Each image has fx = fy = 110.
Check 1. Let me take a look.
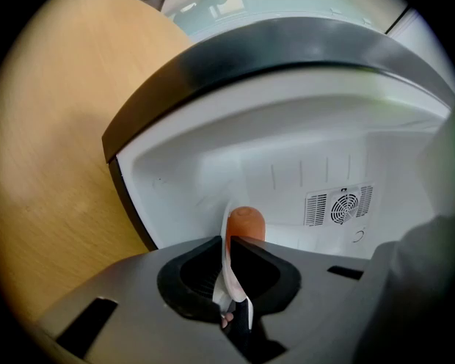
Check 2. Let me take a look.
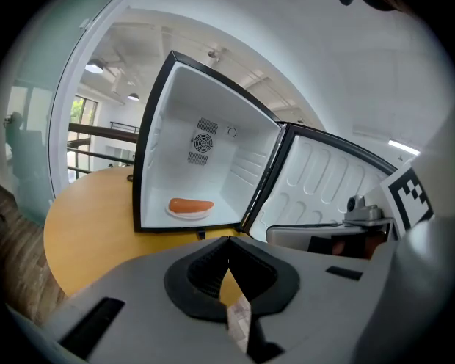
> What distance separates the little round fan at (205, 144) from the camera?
~467 mm
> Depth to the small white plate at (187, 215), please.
~370 mm
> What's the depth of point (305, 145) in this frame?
~304 mm
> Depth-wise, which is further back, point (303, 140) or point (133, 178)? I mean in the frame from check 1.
point (303, 140)
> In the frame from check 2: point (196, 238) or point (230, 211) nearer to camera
point (196, 238)
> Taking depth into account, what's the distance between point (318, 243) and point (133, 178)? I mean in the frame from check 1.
~407 mm
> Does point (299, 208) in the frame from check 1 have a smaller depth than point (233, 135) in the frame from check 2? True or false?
true
